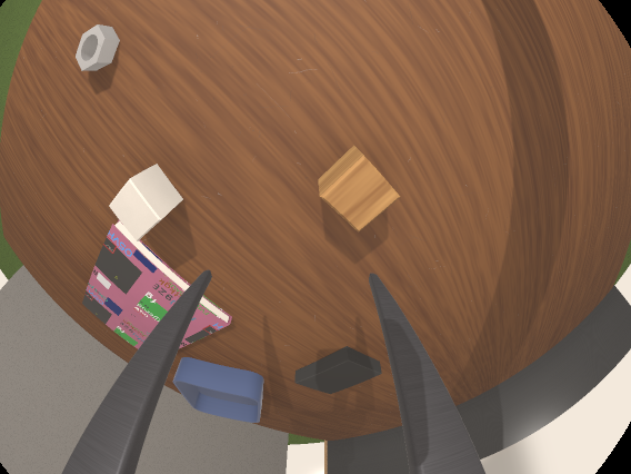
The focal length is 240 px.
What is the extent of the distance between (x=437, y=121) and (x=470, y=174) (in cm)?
5.0

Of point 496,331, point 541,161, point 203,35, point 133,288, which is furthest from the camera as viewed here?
point 496,331

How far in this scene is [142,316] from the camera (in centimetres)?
21.8

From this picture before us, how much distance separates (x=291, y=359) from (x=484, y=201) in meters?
0.276

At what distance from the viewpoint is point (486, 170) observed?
0.145 m

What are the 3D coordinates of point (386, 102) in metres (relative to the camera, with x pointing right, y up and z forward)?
(0.044, 0.082, 0.124)

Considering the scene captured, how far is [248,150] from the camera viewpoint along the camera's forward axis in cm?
13.9

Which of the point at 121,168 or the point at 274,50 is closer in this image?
the point at 274,50

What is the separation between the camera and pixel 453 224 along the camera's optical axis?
0.558ft

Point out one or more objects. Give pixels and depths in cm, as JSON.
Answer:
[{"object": "block", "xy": [144, 200], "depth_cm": 11.8}, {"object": "book", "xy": [142, 292], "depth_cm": 19.4}, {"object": "cube", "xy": [356, 189], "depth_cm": 12.1}, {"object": "box", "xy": [338, 371], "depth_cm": 25.1}, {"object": "tray", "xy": [222, 383], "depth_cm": 26.6}, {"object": "nut", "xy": [107, 57], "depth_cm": 8.3}]

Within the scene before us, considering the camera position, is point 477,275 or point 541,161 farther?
point 477,275

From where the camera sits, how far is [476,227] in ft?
0.564

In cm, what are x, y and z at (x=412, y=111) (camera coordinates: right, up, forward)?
(6.3, 7.9, 12.6)

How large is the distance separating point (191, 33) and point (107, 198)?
15.5 cm

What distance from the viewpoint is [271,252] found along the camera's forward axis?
181 mm

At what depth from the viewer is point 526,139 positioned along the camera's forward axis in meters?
0.128

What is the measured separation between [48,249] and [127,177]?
0.251m

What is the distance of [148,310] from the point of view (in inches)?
8.29
